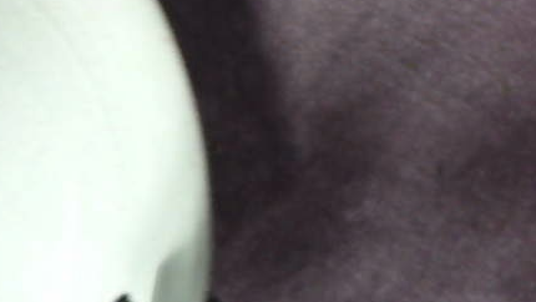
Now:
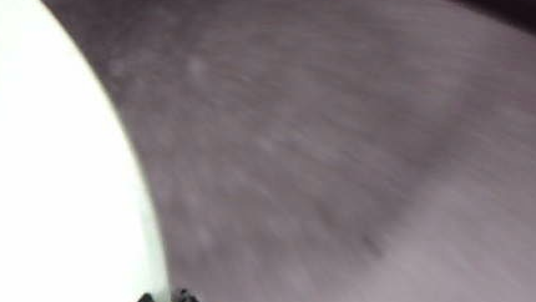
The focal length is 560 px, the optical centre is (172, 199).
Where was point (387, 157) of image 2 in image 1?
out of view
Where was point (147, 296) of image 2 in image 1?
on the gripper
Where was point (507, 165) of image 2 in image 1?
out of view
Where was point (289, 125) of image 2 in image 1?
[507, 283]
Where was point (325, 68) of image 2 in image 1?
out of view
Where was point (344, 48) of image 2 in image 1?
out of view
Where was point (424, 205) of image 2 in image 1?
out of view
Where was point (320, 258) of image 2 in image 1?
out of view
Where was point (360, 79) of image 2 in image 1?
out of view
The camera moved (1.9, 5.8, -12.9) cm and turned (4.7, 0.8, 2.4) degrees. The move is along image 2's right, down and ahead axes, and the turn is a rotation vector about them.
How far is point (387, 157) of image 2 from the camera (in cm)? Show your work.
Same point in image 1: out of view, so can't triangulate
Estimated depth ~ 24.0 cm
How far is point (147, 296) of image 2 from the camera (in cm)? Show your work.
Same point in image 1: it moves with the camera, so can't triangulate
Estimated depth ~ 12.5 cm
